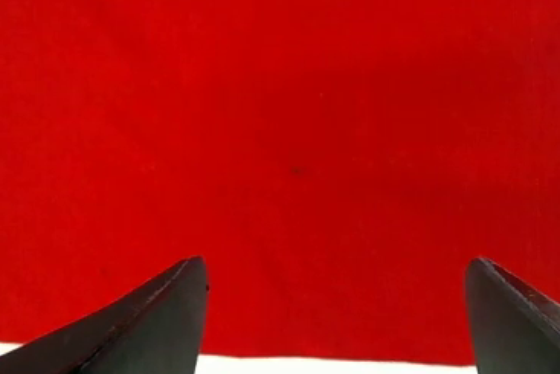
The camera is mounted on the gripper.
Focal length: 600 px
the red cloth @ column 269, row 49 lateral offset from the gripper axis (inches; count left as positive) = 1.1
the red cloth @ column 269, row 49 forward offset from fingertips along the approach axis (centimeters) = 11.8
